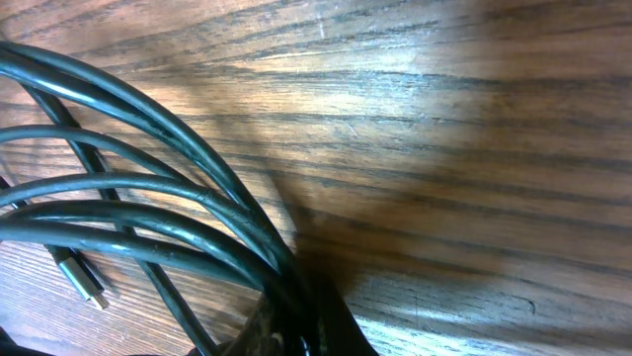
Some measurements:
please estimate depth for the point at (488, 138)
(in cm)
Somewhere near 6.2 centimetres.
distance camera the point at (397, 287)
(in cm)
That's 8.6 centimetres.
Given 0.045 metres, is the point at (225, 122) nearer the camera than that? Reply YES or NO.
NO
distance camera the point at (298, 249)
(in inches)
About 3.7 inches from the camera.
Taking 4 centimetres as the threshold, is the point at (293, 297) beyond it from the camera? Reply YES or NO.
YES
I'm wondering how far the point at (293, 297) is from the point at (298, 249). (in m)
About 0.017 metres.
